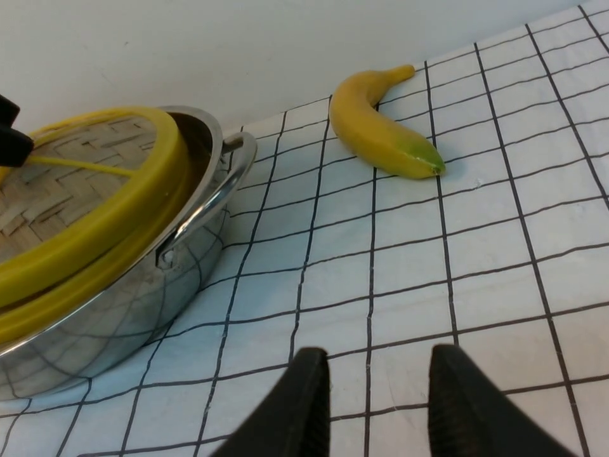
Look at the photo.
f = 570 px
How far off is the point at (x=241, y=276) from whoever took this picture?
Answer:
Roughly 41.1 cm.
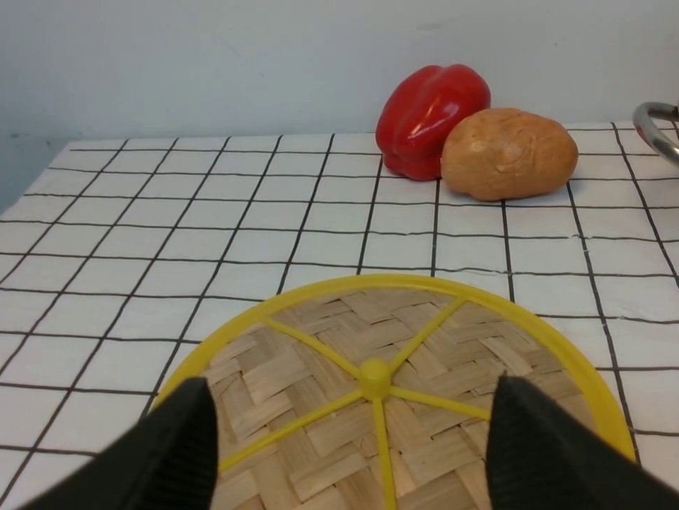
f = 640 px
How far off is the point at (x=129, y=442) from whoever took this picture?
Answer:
Roughly 9.0 cm.
